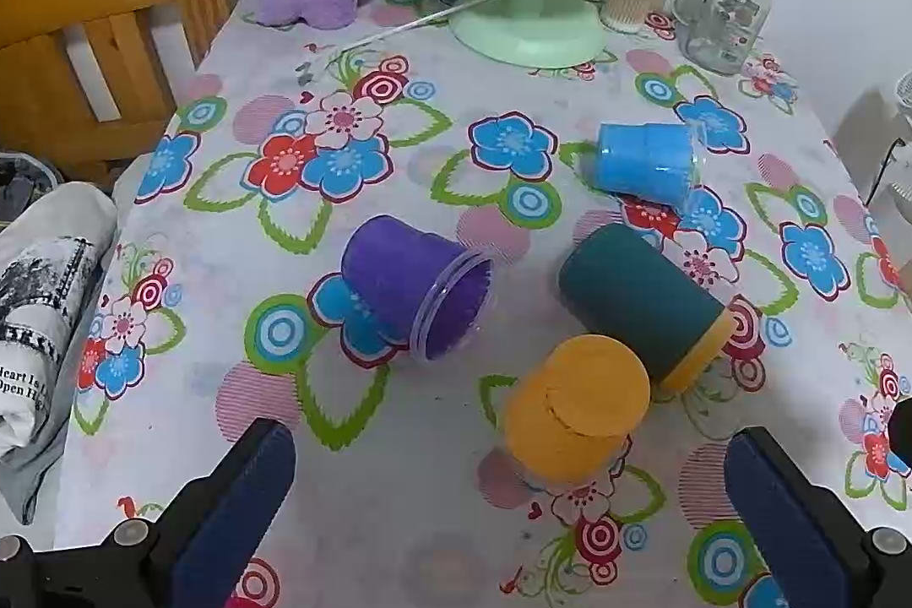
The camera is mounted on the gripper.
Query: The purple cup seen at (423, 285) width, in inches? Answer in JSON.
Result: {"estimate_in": 2.5}
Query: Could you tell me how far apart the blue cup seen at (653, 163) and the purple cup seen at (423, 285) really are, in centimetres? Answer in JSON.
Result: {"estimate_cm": 20.2}
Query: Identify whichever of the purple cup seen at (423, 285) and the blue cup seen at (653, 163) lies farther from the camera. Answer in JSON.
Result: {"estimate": "blue cup"}
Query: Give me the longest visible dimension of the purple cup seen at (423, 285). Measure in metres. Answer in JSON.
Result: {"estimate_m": 0.093}
